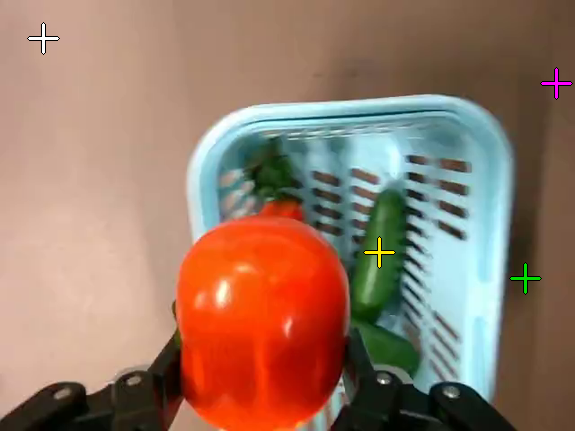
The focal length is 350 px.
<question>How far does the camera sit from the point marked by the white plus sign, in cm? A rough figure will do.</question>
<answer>33</answer>
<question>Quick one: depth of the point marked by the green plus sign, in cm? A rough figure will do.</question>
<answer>39</answer>
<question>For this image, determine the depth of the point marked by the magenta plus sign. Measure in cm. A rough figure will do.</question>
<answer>35</answer>
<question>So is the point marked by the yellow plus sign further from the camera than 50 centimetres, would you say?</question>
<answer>no</answer>
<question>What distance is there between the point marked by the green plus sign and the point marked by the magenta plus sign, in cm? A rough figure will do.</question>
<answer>21</answer>
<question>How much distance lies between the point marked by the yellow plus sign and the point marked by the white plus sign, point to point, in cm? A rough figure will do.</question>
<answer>39</answer>
